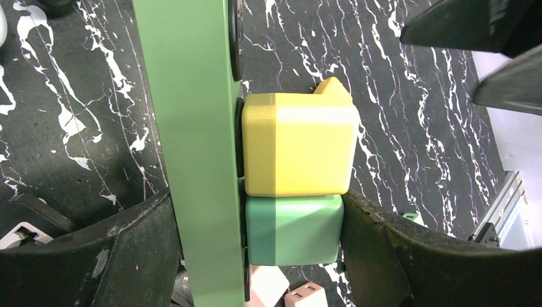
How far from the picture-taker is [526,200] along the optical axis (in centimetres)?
66.6

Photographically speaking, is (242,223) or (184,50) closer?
(184,50)

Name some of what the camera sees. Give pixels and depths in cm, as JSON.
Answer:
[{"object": "yellow plug", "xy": [300, 150], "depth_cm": 10.5}, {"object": "green plug", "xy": [294, 230], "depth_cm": 12.0}, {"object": "light green socket strip", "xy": [192, 153], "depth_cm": 10.1}]

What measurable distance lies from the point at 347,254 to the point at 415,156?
0.37 m

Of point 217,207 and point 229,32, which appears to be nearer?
point 229,32

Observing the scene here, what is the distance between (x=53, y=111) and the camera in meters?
0.20

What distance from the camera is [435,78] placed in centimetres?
47.8

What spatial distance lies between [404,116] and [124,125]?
15.20 inches

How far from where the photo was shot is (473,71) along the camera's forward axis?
562 mm

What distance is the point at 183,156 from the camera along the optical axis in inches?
3.99

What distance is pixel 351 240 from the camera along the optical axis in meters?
0.12

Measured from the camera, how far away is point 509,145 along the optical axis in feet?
2.07

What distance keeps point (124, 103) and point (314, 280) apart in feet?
0.88

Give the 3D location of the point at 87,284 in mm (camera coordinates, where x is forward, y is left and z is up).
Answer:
(66, 43, -31)

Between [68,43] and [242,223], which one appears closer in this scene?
[242,223]

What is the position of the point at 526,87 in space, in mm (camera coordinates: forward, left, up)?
(114, -109, 29)

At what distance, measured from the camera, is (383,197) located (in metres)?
0.39

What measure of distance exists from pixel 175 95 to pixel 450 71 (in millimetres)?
578
